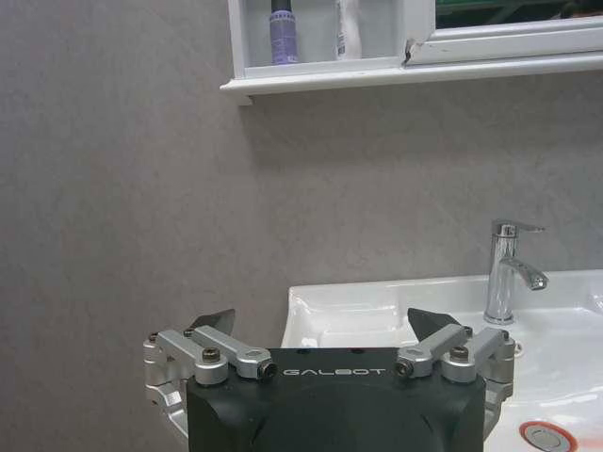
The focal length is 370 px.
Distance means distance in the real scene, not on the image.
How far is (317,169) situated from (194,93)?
27.5 cm

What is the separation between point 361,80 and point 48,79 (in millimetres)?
603

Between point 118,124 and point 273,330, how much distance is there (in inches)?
20.32

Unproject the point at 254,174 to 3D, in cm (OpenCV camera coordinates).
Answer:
(-9.5, -11.0, 72.0)

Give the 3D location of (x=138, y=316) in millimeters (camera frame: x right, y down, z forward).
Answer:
(-354, 183, 785)

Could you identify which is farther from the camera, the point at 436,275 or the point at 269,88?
the point at 436,275

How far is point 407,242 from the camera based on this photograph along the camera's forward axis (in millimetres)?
728

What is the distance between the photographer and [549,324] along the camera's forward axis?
0.66 metres

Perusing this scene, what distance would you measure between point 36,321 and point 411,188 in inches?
33.10

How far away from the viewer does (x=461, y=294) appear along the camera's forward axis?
0.72 m

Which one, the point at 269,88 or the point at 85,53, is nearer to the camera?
the point at 269,88

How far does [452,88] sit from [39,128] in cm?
80.3

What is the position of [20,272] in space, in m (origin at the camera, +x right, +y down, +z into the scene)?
(-0.604, 0.089, 0.778)

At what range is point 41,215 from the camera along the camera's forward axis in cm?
75.5

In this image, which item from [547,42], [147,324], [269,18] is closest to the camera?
[547,42]

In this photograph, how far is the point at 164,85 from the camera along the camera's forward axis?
70.1 cm

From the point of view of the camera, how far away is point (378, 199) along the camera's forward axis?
2.348 feet

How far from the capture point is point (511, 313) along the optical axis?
0.67m

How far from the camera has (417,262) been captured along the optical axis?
28.93 inches

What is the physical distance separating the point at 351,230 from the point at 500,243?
10.38 inches

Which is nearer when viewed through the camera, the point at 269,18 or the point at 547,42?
the point at 547,42

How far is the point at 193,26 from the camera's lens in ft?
2.24

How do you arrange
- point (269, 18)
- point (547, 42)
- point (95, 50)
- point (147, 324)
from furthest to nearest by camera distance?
point (147, 324)
point (95, 50)
point (269, 18)
point (547, 42)
